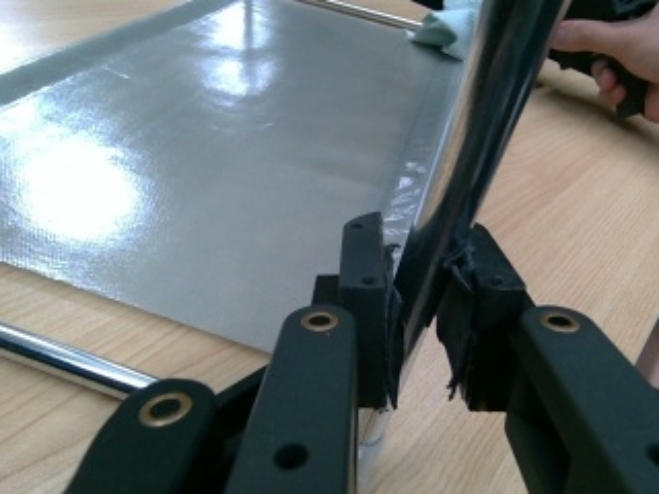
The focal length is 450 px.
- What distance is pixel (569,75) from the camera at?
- Somewhere near 46.4 cm.
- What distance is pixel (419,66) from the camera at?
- Somewhere near 41.1 cm.
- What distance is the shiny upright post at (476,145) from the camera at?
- Somewhere near 7.5 cm.
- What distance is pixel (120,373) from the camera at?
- Somewhere near 15.5 cm.
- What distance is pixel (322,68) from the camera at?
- Somewhere near 37.6 cm.
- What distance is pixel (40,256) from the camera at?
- Somewhere near 19.3 cm.
